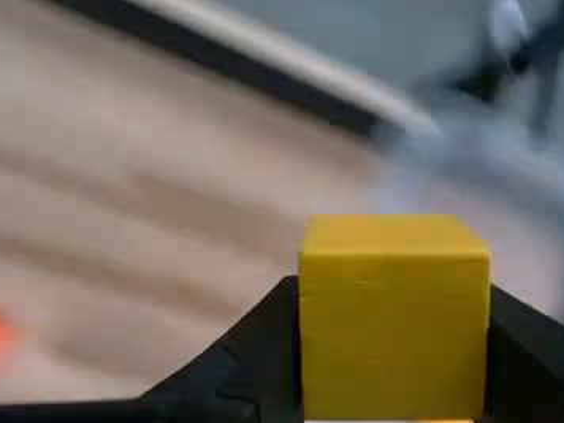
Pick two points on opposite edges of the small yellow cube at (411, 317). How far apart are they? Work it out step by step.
True size ≈ 3.0 cm
Edges: (300, 317), (487, 317)
Size in the image = 487 - 300 = 187 px
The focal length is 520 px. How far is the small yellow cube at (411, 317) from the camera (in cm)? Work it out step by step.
Distance = focal length × true size / size in the image = 520 × 3.0 / 187 = 8.3 cm
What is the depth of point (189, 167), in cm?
31.0
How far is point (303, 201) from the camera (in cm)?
33.2
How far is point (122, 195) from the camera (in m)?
0.30
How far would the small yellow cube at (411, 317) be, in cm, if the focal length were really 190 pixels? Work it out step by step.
Distance = focal length × true size / size in the image = 190 × 3.0 / 187 = 3.0 cm
